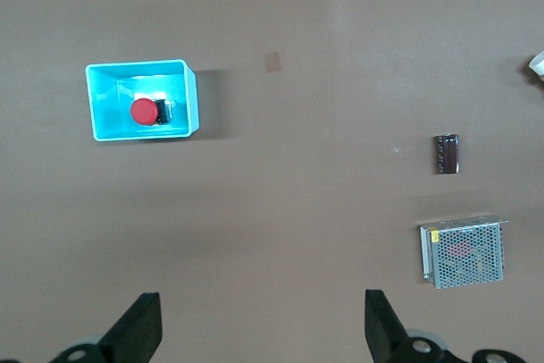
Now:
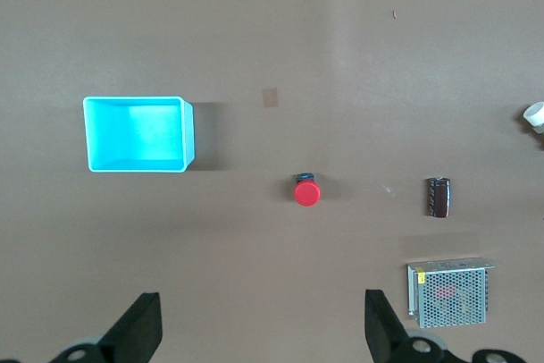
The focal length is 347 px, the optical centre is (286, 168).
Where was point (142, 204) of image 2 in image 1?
[148, 177]
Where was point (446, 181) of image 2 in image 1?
[454, 136]
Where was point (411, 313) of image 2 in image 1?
[426, 276]
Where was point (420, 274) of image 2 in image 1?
[433, 232]
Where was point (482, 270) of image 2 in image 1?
[497, 225]
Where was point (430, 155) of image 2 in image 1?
[436, 111]
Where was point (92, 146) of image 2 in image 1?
[96, 114]
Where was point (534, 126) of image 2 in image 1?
[541, 75]
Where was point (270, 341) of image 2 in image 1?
[284, 312]
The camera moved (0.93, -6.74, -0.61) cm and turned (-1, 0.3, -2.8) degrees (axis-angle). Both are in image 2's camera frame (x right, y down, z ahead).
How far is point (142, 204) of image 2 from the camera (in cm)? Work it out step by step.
Match in image 1: (148, 177)
Lens distortion: small
Without the rotation = (148, 177) rotated by (1, -0.3, 2.8) degrees = (146, 164)
Disparity in y = 164 - 204 = -40 px
Pixels from centre = 164 - 168 = -4 px
Depth = (focal length * move down - pixels from centre * move ahead) / disparity = (347 * (-6.74) - (-4) * (-0.61)) / (-40) = (-2338.78 - 2.44) / (-40) = -2341.22 / (-40) = 58.5 cm
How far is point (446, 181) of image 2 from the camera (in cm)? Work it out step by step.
Match in image 1: (454, 136)
Lens distortion: small
Without the rotation = (454, 136) rotated by (1, -0.3, 2.8) degrees = (454, 138)
Disparity in y = 138 - 181 = -43 px
Pixels from centre = 138 - 168 = -30 px
Depth = (focal length * move down - pixels from centre * move ahead) / disparity = (347 * (-6.74) - (-30) * (-0.61)) / (-43) = (-2338.78 - 18.3) / (-43) = -2357.08 / (-43) = 54.8 cm
